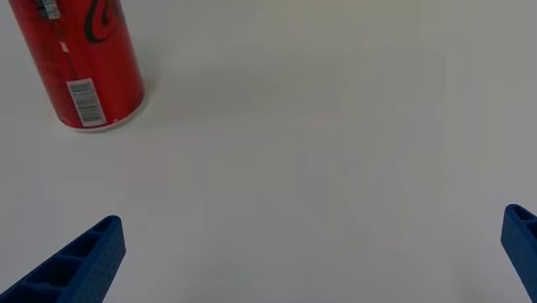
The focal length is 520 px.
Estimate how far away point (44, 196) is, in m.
0.260
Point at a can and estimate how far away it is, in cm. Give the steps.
Pixel: (73, 29)
Endpoints: (26, 44), (123, 15)
Span in pixels = √((123 − 26)² + (44 − 15)²) = 101 px
Physical span ≈ 5.0 cm
Distance = focal length × physical span ÷ span in pixels = 520 × 5.0 ÷ 101 = 25.7 cm
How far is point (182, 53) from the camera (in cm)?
36.4
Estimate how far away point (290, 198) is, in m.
0.255
